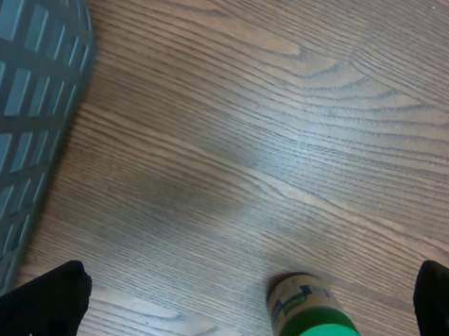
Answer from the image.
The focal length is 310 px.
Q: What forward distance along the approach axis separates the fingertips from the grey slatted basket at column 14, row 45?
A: 8.8 cm along the approach axis.
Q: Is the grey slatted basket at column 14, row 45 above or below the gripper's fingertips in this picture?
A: The grey slatted basket at column 14, row 45 appears above the gripper's fingertips in the picture.
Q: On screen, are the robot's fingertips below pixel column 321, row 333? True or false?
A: False.
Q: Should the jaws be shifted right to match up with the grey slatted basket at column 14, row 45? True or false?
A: False
